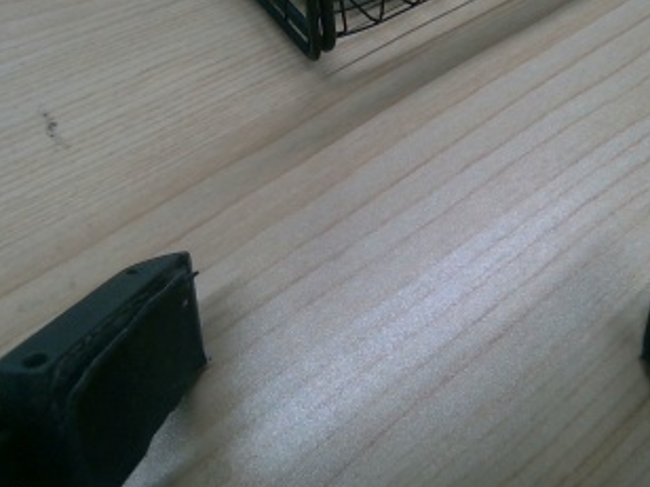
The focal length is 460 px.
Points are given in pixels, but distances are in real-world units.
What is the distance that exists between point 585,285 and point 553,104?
5.3cm

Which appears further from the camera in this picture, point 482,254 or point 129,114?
point 129,114

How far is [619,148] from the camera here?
0.111 metres

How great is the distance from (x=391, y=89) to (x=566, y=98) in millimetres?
49

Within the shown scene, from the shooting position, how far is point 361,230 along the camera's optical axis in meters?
0.109

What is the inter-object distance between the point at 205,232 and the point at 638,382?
0.330 ft

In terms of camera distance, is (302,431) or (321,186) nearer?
(302,431)

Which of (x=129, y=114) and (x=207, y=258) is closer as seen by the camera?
(x=207, y=258)

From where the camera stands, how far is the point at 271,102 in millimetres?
129

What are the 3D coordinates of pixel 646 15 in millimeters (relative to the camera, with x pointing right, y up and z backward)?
(100, 71, -131)

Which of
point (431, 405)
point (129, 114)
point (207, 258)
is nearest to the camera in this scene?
point (431, 405)

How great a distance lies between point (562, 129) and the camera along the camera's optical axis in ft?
0.380

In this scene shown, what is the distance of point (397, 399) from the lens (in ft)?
0.299

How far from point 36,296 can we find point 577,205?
12.8 cm

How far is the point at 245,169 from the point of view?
0.120 m

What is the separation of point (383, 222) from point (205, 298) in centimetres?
4.4

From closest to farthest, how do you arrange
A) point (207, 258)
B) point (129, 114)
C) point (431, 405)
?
point (431, 405), point (207, 258), point (129, 114)

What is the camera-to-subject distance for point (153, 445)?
0.306 ft

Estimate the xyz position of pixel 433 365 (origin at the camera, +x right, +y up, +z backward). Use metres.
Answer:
(0.023, -0.025, -0.093)

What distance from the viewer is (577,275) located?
9.8cm

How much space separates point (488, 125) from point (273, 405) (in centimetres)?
8.8

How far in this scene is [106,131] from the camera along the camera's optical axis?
130 millimetres

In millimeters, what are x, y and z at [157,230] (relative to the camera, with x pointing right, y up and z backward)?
(-40, 3, -115)
